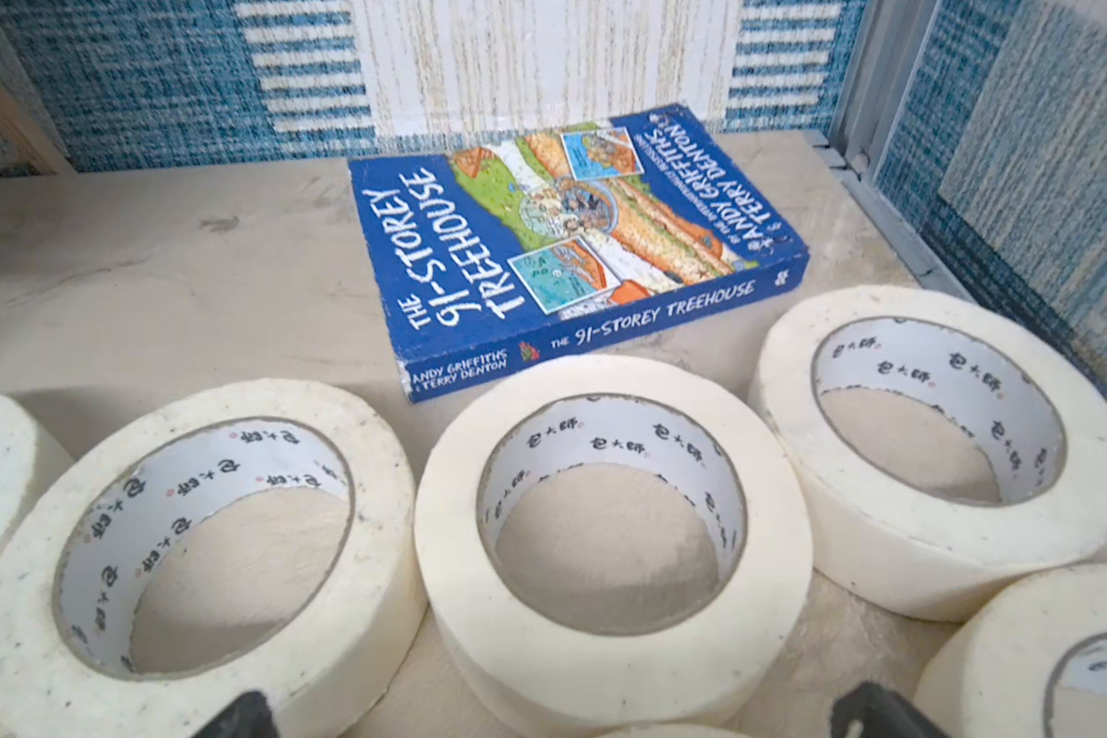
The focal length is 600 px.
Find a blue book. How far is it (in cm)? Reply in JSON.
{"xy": [554, 242], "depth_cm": 28.6}
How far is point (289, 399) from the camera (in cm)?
20.8
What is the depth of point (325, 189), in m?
0.370
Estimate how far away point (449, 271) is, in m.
0.272
